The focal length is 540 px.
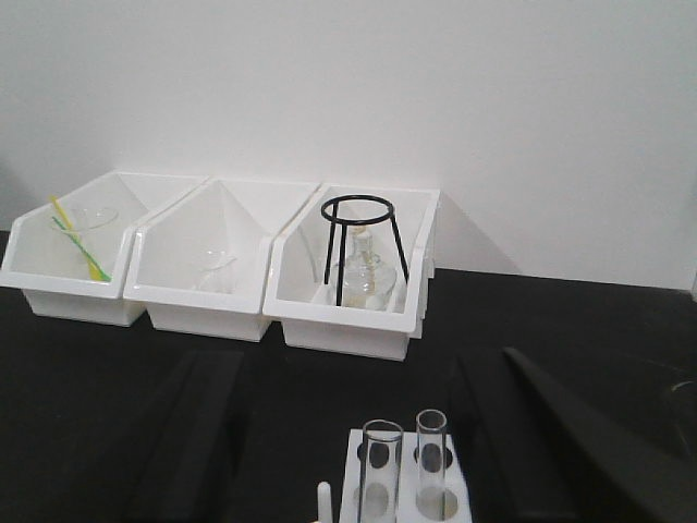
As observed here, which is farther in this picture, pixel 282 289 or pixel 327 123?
pixel 327 123

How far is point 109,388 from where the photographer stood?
0.529 meters

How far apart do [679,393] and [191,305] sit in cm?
47.8

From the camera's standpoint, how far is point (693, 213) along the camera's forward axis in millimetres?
631

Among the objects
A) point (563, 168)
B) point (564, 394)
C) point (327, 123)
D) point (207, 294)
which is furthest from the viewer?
point (327, 123)

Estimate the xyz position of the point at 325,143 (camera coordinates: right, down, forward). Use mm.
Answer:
(-29, -131, 698)

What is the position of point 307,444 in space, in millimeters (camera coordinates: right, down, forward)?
(-33, 169, 458)

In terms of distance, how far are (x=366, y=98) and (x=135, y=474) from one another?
627mm

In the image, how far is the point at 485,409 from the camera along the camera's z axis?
90mm

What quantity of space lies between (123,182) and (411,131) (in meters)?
0.416

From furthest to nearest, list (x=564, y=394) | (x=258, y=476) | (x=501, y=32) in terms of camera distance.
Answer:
1. (x=501, y=32)
2. (x=258, y=476)
3. (x=564, y=394)

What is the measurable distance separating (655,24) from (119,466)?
65.3 centimetres

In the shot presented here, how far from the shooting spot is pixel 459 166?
26.39 inches

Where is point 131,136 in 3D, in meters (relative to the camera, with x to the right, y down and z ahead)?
(-0.302, -0.150, 0.759)

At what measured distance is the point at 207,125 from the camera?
725 mm

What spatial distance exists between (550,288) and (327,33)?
415 mm

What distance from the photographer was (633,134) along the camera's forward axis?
2.003 feet

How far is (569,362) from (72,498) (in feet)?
1.813

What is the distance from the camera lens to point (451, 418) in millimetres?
106

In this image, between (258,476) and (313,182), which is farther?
(313,182)

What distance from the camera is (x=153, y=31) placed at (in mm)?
686

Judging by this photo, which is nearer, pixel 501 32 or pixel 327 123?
pixel 501 32

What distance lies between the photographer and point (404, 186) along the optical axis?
69.8 cm
